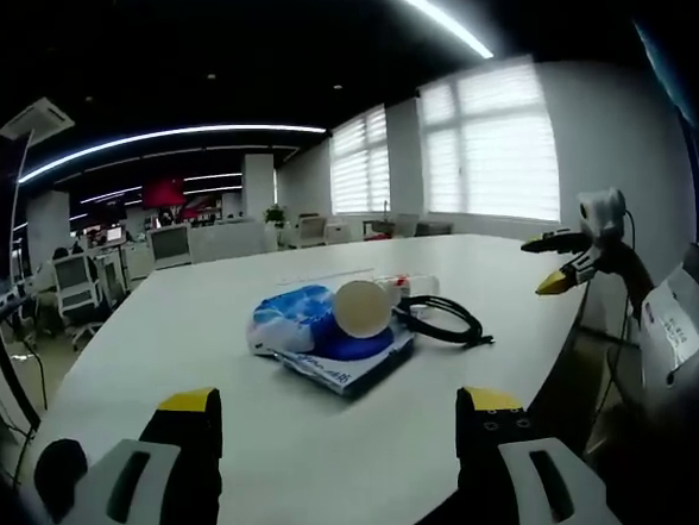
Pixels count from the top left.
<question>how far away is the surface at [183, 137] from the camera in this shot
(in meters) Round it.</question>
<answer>Its depth is about 3.66 m.</answer>
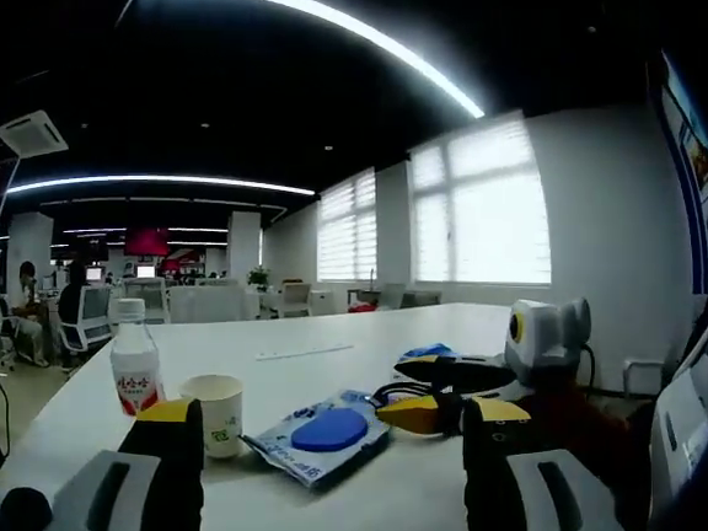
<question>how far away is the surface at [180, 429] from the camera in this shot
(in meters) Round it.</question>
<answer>Its depth is about 0.06 m.</answer>
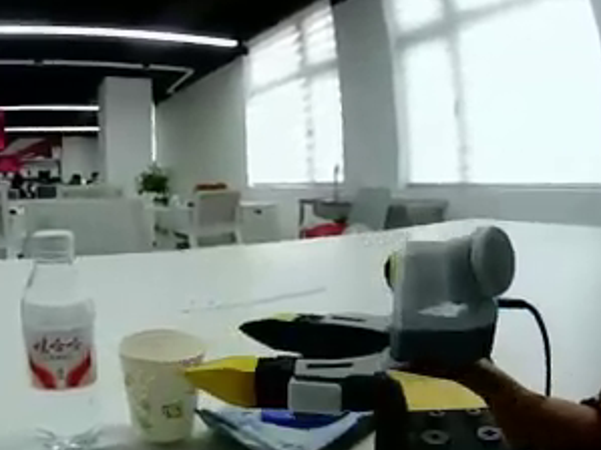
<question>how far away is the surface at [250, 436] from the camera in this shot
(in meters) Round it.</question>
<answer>Its depth is about 0.29 m.</answer>
